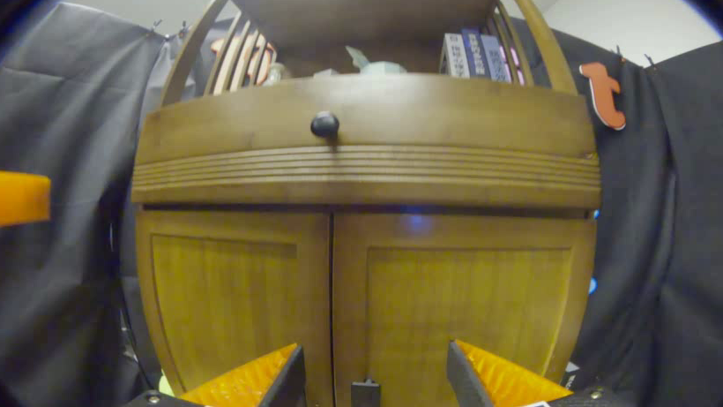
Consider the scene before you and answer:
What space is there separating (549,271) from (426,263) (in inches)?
4.84

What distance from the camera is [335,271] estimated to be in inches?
9.46

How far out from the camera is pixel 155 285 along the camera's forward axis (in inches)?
10.70

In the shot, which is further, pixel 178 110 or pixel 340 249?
pixel 178 110

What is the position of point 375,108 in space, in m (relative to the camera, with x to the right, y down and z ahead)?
(0.011, -0.097, 0.241)

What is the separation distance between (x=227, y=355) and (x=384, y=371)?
17.9 cm

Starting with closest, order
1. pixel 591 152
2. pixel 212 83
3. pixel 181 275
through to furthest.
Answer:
pixel 591 152 < pixel 181 275 < pixel 212 83

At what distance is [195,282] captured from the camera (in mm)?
262

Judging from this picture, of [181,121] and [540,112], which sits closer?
[540,112]

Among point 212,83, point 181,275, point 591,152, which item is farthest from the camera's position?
point 212,83

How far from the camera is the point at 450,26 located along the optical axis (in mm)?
572

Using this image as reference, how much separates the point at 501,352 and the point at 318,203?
0.241 m

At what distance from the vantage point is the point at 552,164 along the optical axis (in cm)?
21.1

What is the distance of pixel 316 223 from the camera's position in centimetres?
24.5

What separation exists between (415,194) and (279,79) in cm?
52.3

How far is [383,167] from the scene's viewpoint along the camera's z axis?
23.2 centimetres

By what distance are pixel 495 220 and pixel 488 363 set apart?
14.9 cm

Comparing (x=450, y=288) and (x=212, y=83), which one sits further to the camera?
(x=212, y=83)

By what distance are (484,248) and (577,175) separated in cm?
12.2

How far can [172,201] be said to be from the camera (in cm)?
26.3

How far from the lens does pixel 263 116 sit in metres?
0.257

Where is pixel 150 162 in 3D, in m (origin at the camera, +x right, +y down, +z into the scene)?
(-0.261, -0.065, 0.276)

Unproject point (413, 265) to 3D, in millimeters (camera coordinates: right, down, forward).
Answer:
(45, 60, 234)
